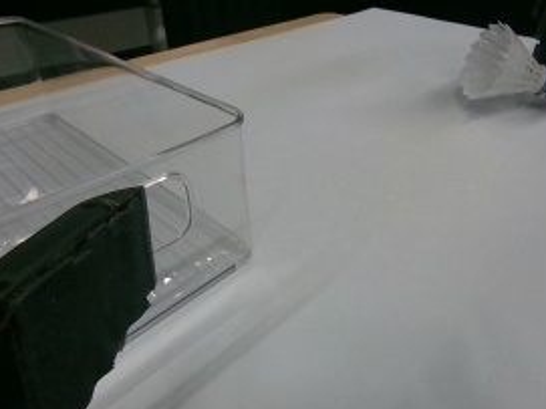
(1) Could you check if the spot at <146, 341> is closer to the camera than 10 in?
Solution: yes
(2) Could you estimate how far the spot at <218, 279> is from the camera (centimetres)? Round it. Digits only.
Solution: 22
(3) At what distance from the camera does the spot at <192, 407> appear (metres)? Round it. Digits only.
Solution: 0.17
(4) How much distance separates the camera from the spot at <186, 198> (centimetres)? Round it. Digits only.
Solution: 18
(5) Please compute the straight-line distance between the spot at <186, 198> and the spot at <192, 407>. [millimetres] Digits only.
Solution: 78
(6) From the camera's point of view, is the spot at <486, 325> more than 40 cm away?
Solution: no
